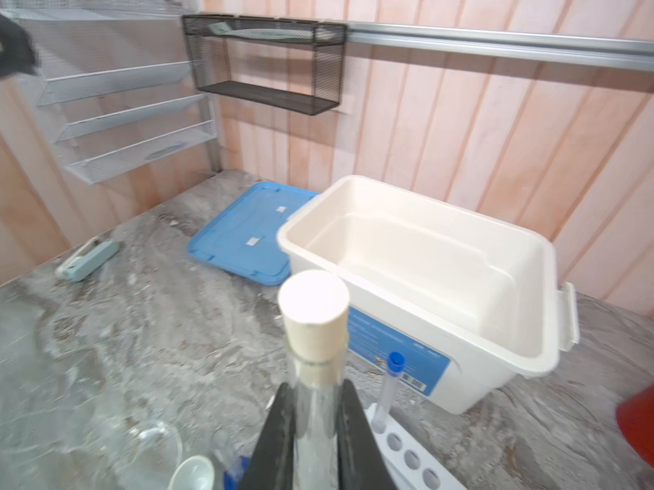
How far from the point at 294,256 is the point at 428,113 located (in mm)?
409

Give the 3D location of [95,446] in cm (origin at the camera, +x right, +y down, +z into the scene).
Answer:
(-28.6, 23.4, 32.7)

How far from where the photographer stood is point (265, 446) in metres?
0.065

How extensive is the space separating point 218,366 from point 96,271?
13.71 inches

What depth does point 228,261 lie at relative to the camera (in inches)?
22.22

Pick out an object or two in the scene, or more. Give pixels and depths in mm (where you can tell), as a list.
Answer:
- blue-capped tube (391, 386): 268 mm
- white cap (313, 314)

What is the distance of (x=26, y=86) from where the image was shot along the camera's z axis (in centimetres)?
44.0

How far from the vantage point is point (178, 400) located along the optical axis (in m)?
0.372

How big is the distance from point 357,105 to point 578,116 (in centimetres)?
38.4

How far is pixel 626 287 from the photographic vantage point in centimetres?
53.3

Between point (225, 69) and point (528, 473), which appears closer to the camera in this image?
point (528, 473)

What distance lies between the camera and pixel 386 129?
0.607 m

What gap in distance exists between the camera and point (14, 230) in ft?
1.772

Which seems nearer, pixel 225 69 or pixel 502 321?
pixel 502 321

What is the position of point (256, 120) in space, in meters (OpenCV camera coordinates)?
(-0.202, -0.334, 0.764)

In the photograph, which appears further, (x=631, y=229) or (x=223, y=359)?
(x=631, y=229)

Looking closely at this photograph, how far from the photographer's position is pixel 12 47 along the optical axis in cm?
11.9

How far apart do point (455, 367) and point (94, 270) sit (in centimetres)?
65.7
